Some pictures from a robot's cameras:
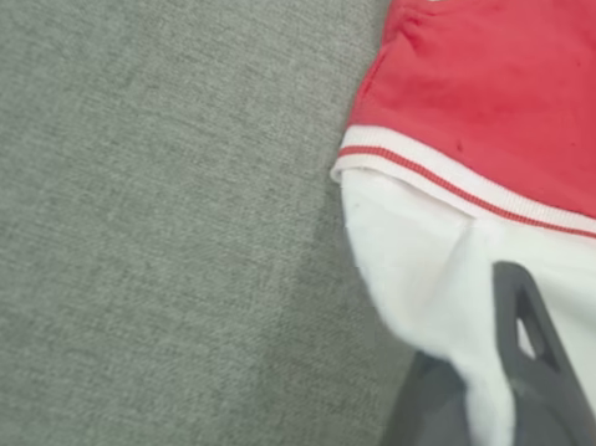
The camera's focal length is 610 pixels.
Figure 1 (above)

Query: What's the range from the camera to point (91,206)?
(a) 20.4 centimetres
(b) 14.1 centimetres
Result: b
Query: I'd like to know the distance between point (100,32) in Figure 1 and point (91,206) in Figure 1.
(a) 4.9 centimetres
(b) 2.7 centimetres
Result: a
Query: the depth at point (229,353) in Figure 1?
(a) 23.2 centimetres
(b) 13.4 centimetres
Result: b
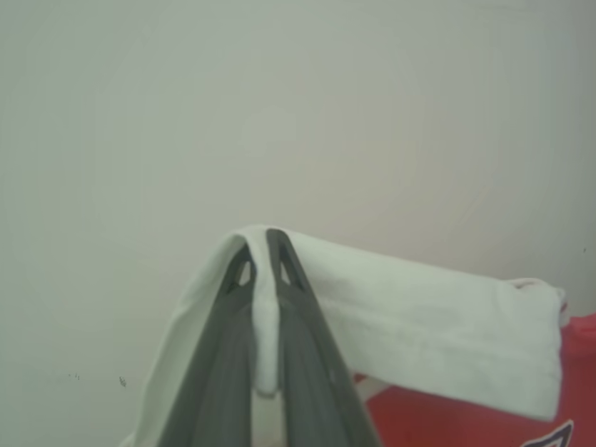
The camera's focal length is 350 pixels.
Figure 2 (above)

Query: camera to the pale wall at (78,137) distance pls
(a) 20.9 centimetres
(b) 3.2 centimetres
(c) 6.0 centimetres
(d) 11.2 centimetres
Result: a
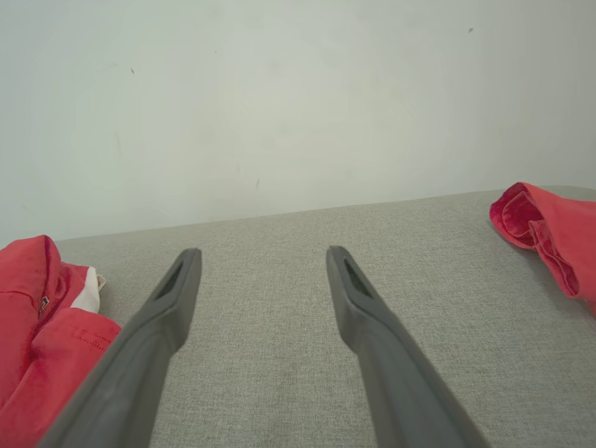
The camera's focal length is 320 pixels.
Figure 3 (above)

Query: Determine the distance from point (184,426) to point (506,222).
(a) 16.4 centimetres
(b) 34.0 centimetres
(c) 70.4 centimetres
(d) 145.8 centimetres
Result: b
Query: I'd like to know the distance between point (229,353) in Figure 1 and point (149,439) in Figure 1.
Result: 2.2 centimetres
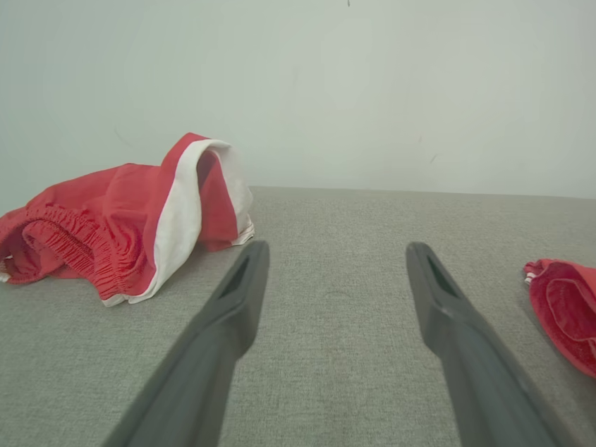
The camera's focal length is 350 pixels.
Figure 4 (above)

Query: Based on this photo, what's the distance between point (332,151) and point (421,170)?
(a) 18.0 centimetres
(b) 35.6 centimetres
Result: a
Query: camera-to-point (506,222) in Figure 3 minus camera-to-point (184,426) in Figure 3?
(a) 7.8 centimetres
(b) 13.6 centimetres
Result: b
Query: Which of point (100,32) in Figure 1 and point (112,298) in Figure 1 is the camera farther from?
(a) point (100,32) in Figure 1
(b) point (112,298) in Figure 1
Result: a
